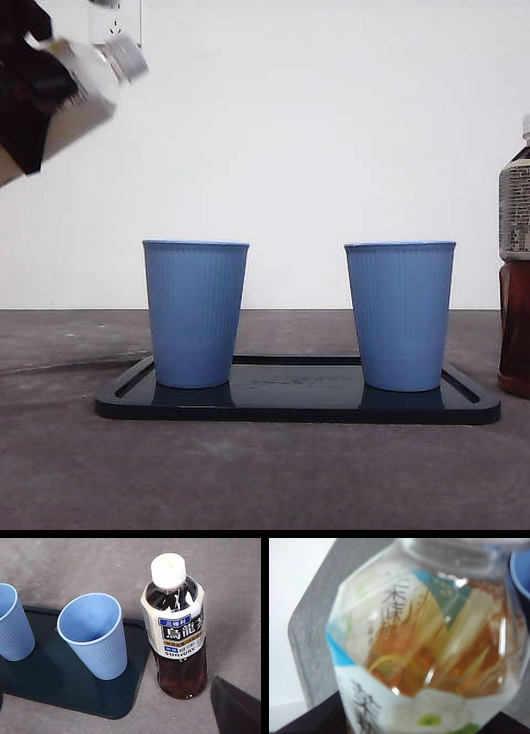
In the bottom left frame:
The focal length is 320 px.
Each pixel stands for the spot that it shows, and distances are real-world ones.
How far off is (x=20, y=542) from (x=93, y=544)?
0.177 metres

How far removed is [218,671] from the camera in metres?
0.451

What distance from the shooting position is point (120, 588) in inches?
22.36

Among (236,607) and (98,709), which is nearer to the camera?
(98,709)

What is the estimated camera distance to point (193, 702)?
1.414 feet

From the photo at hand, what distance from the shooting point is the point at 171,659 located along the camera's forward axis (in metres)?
0.364

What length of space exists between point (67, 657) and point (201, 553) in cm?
30.3

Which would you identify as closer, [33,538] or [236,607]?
[236,607]

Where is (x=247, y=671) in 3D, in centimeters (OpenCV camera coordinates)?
(15.3, 4.6, 44.4)

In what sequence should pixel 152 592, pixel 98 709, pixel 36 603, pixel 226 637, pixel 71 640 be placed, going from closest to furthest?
pixel 152 592
pixel 71 640
pixel 98 709
pixel 226 637
pixel 36 603

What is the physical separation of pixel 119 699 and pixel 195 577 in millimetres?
250

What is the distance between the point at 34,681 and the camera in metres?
0.480

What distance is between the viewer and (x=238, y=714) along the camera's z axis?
0.104m

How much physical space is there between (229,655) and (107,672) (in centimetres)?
16.9

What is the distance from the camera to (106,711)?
0.435 metres

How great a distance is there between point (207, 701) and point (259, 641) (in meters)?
0.117

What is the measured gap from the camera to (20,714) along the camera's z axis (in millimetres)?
457

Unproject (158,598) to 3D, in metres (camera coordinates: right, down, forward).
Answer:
(0.026, -0.036, 0.307)

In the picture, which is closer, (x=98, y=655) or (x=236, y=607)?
(x=98, y=655)

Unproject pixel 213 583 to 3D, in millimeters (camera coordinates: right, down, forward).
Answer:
(137, -86, 540)

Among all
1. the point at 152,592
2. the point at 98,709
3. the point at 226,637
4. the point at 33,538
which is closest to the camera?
the point at 152,592

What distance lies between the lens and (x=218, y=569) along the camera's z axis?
556 mm

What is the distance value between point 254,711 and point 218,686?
22 millimetres
